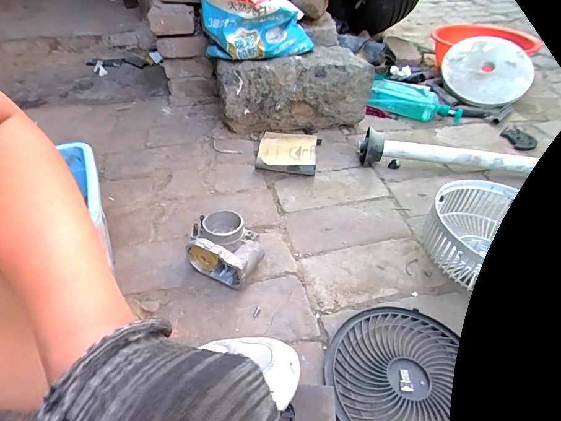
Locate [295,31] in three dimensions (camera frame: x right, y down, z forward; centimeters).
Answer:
(3.7, -43.8, 88.2)

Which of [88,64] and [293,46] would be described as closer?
[293,46]

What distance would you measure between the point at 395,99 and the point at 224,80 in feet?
1.638

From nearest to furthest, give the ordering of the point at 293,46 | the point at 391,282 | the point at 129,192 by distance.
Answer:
the point at 391,282
the point at 129,192
the point at 293,46

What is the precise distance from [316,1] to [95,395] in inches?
42.92

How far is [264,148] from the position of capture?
86.7cm

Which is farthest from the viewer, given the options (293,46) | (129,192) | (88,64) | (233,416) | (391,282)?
(88,64)

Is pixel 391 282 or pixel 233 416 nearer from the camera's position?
pixel 233 416

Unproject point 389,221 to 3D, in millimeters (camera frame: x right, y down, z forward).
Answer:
(213, 21, 702)

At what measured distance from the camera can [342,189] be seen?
2.547 ft

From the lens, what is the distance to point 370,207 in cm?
73.1

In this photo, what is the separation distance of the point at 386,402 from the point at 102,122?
3.416 ft

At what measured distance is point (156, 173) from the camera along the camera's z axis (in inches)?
32.94

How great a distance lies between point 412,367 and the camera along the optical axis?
469mm

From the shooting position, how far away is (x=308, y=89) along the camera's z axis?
874 millimetres

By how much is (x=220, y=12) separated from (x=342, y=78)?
1.051 feet

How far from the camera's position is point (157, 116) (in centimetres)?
105.9

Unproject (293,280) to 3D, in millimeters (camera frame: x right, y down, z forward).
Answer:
(22, 114, 584)

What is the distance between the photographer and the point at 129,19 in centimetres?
151.1

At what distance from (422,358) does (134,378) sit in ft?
1.407

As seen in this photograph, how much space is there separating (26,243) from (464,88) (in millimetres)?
1148

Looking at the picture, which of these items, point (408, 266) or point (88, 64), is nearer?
point (408, 266)

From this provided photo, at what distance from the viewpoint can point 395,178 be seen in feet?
2.623
